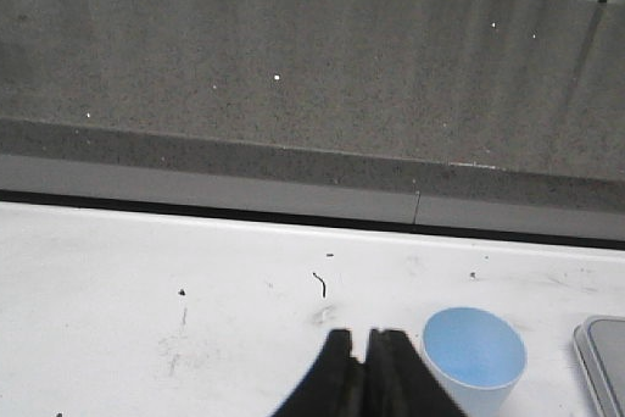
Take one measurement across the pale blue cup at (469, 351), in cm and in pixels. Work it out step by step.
True span ~ 7.8 cm
Edge pixels: (433, 316), (509, 391)
Span in pixels = sqrt((509 - 433)**2 + (391 - 316)**2) = 107 px
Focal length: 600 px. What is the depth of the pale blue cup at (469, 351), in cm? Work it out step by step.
Distance = focal length * true span / span in pixels = 600 * 7.8 / 107 = 43.7 cm
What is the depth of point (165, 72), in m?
0.667
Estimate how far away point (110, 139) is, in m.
0.570
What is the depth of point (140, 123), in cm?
57.5
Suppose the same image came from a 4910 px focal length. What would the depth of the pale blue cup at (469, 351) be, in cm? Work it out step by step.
Distance = focal length * true span / span in pixels = 4910 * 7.8 / 107 = 357.9 cm
